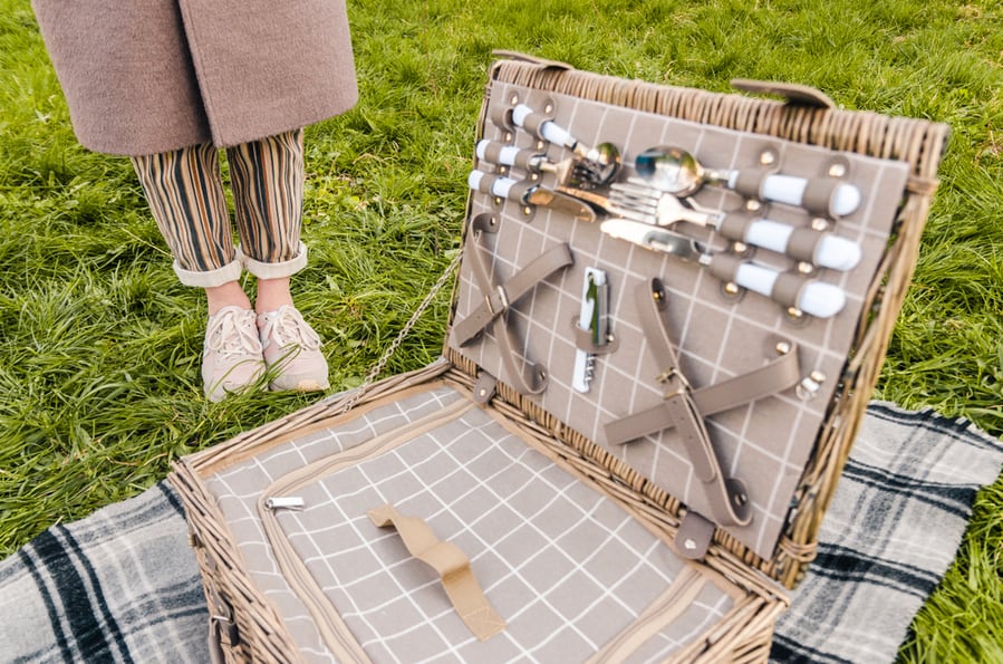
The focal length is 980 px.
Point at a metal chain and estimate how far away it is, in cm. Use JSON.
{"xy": [402, 335], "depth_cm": 109.9}
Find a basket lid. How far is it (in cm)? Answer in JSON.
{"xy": [692, 288], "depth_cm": 79.9}
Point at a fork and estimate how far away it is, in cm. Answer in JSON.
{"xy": [735, 225], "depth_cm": 74.0}
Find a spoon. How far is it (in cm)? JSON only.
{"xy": [767, 186], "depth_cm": 71.9}
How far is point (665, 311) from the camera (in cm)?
82.1
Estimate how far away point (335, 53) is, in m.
1.08
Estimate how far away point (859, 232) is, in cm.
68.9
